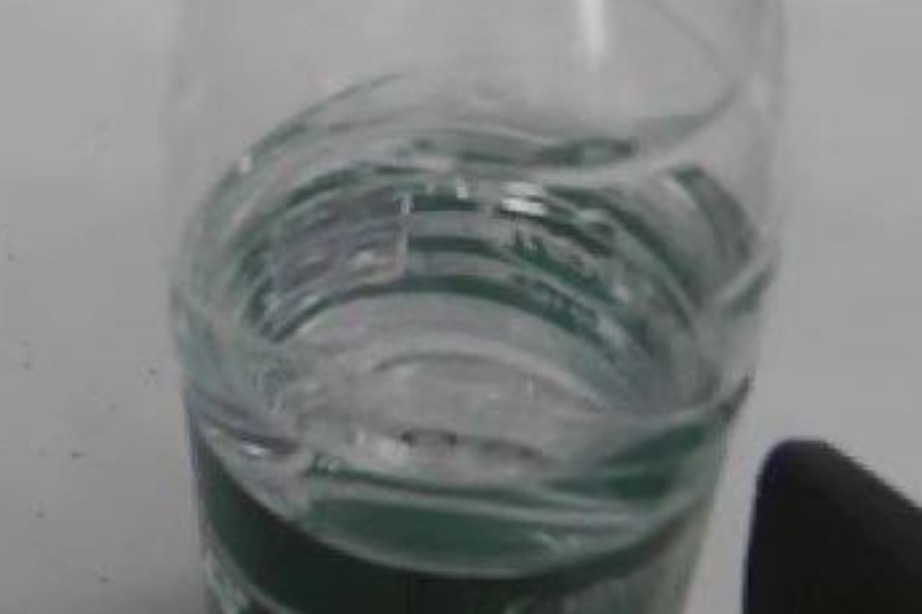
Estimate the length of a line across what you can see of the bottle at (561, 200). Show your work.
Actual size ≈ 12.8 cm
Edge pixels: (169, 200), (779, 200)
Apparent size = 779 - 169 = 610 px
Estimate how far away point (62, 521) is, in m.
0.22
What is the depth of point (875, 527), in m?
0.09
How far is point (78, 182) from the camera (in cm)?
29.0
